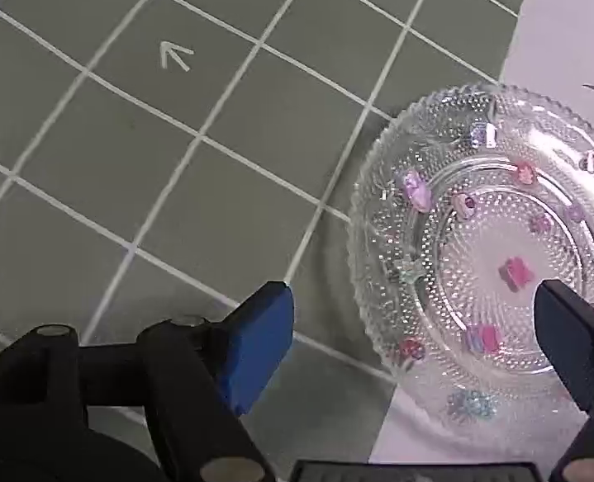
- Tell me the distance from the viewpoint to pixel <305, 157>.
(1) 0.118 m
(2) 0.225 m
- (2) 0.225 m
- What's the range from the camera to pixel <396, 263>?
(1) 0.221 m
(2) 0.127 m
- (1) 0.221 m
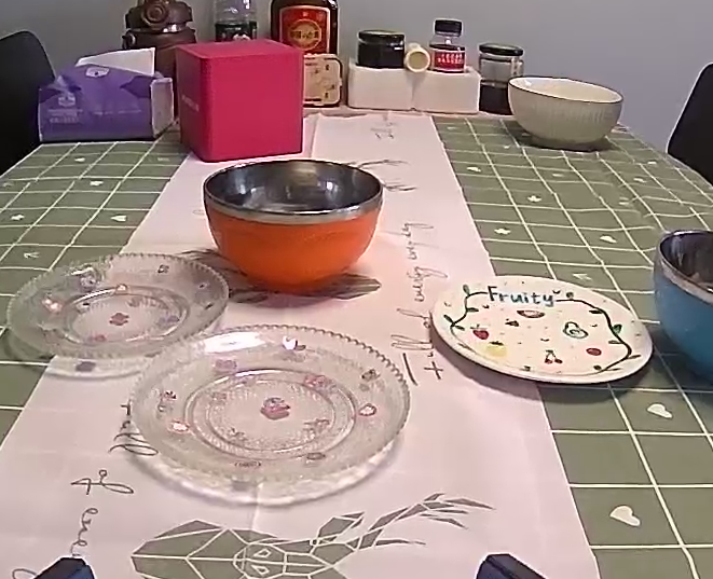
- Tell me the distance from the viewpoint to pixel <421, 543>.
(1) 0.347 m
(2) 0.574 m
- (1) 0.347 m
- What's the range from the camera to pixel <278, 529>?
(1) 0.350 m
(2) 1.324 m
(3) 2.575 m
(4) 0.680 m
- (1) 0.350 m
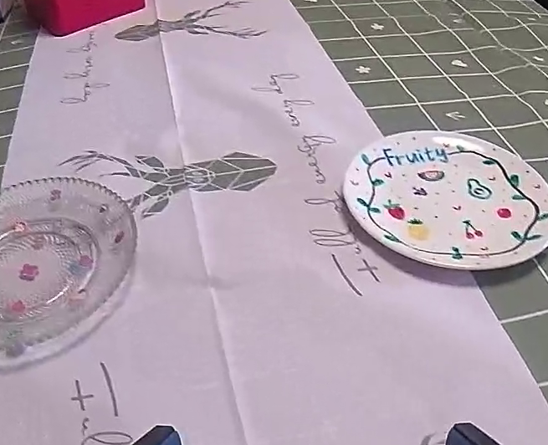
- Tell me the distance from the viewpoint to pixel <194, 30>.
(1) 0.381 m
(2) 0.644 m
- (2) 0.644 m
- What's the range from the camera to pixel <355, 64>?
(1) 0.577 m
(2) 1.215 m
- (1) 0.577 m
